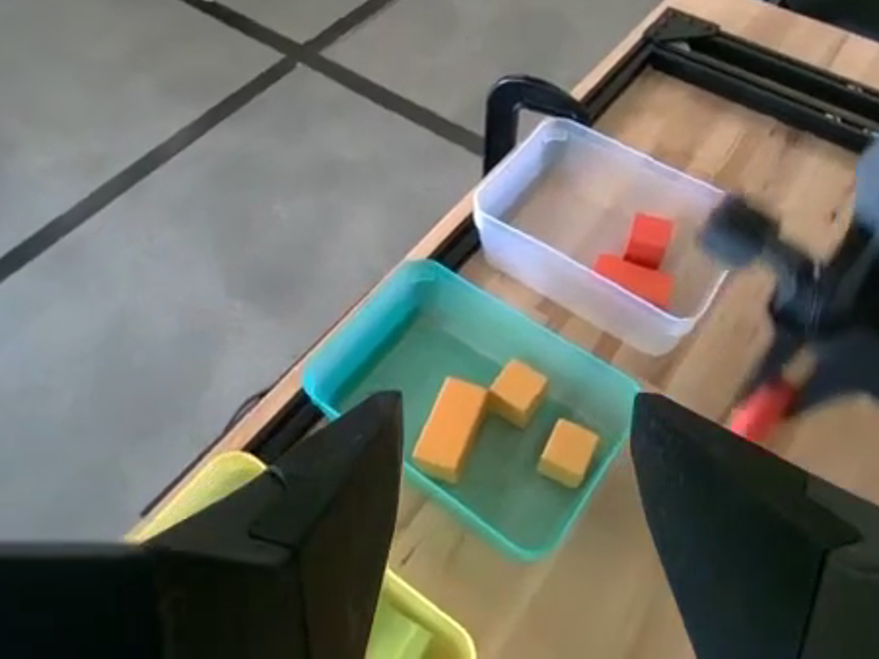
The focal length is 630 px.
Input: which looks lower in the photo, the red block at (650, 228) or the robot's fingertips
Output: the robot's fingertips
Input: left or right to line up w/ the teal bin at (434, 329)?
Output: left
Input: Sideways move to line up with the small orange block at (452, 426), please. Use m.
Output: 0.023 left
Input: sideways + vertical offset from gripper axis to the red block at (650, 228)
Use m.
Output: 0.130 right / 0.050 down
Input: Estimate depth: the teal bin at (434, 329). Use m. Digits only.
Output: 0.479
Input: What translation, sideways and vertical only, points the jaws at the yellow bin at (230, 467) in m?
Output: 0.152 left / 0.154 down
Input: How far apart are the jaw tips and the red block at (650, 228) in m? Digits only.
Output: 0.420
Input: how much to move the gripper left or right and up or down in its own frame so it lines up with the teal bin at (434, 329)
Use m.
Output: 0.039 left / 0.119 down
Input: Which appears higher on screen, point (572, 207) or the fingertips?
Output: point (572, 207)
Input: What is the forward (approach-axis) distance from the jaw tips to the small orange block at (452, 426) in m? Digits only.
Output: 0.262
